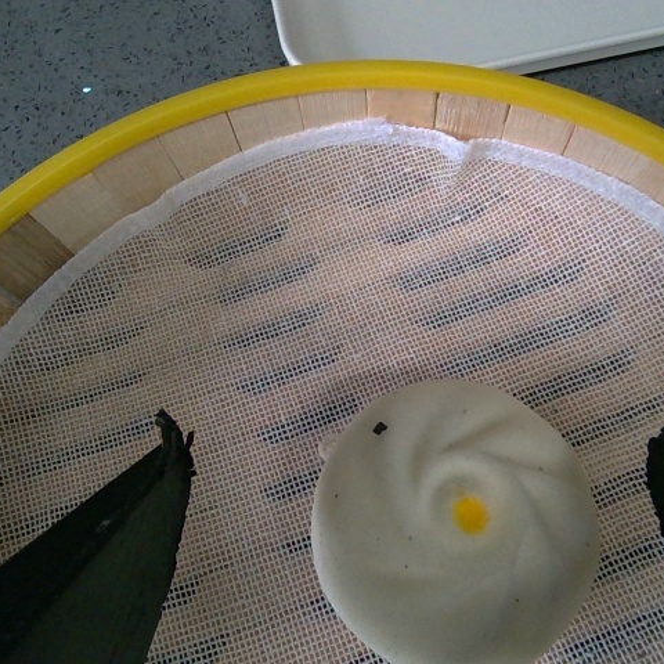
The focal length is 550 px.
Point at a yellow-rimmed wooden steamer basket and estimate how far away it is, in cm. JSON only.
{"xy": [103, 154], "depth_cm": 12.2}
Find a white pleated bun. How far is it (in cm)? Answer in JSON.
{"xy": [455, 540], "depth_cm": 9.0}
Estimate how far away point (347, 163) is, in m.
0.142
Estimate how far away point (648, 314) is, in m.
0.131
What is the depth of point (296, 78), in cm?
12.6
